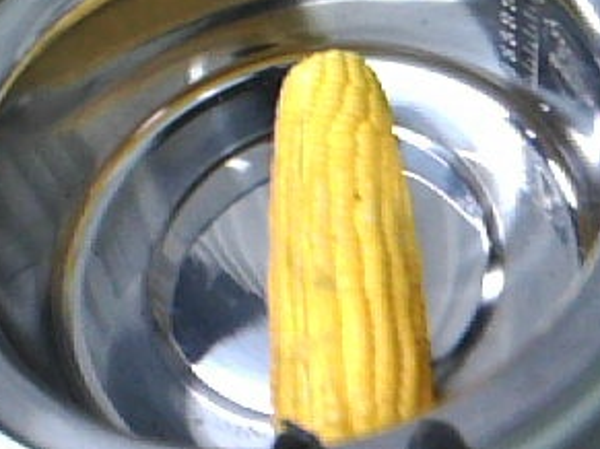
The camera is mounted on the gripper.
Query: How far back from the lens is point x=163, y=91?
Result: 377 millimeters.
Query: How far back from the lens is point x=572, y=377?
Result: 237 millimeters.
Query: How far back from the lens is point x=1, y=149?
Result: 333 millimeters.
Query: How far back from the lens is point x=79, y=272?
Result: 356 millimeters.
